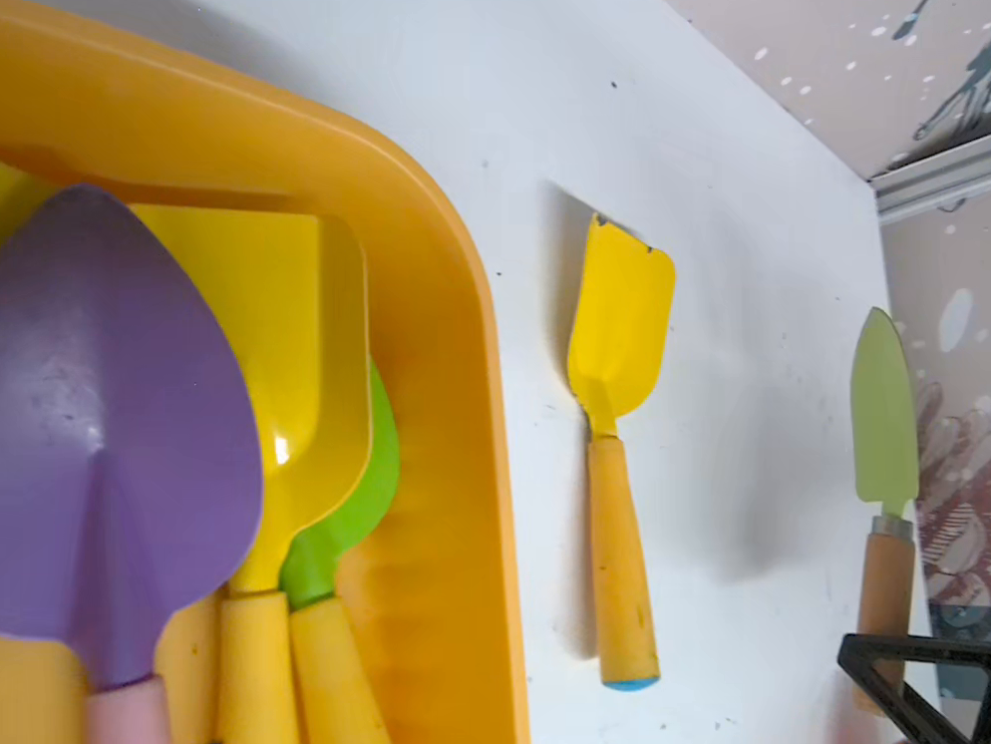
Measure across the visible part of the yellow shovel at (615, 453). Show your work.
True span: about 19.8 cm
Edge pixels: (607, 685), (624, 229)
Apparent span = sqrt((624 - 607)^2 + (685 - 229)^2) = 456 px
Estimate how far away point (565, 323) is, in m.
0.327
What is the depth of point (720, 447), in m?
0.409
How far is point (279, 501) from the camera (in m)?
0.197
